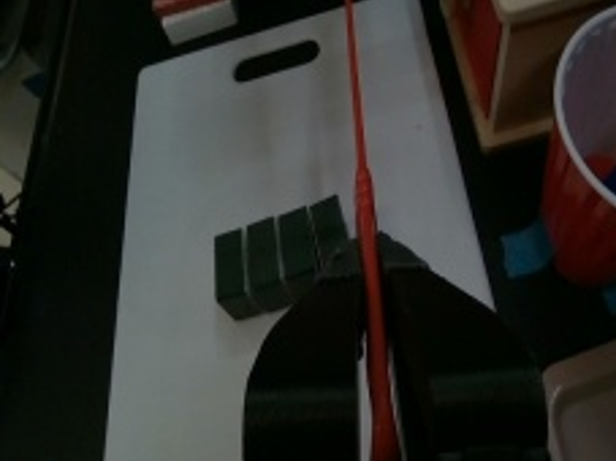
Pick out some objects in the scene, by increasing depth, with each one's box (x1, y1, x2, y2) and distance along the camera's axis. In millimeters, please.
1. dark green block: [247, 217, 290, 312]; 279 mm
2. dark green block: [309, 195, 347, 266]; 284 mm
3. dark green block: [277, 209, 317, 301]; 284 mm
4. dark green block: [214, 230, 261, 320]; 291 mm

